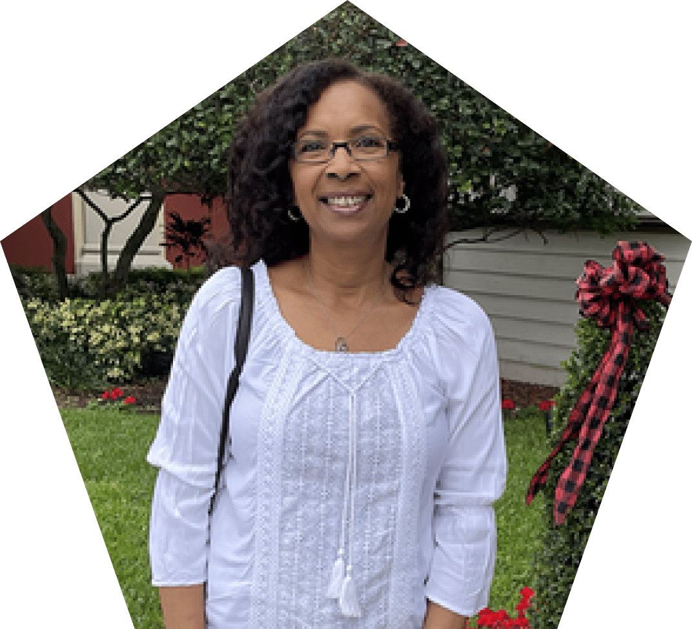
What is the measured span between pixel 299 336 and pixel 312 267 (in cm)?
21

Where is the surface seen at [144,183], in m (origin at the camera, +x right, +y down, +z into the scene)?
(-0.83, -0.54, 3.01)

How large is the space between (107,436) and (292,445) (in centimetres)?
186

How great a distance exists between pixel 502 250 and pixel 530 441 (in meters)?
0.88

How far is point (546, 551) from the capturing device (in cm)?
311

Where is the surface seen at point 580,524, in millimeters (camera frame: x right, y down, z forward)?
(960, 859, 2996)

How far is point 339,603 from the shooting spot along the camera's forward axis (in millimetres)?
1722

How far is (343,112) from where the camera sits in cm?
175

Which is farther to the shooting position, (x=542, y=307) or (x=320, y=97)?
(x=542, y=307)

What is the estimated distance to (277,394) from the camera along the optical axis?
5.53 ft

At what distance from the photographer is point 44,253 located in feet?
9.49

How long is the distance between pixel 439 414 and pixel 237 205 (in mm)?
777

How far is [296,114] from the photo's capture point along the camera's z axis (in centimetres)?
177

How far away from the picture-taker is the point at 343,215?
1712mm

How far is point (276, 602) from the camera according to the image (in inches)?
68.5

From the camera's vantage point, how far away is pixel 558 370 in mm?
3223

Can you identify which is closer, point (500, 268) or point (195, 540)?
point (195, 540)

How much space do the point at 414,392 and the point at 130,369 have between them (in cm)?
184

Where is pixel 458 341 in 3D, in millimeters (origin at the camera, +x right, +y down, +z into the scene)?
(279, 68, 1815)

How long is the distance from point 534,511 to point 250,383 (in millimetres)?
2090

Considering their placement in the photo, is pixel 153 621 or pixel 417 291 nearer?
pixel 417 291
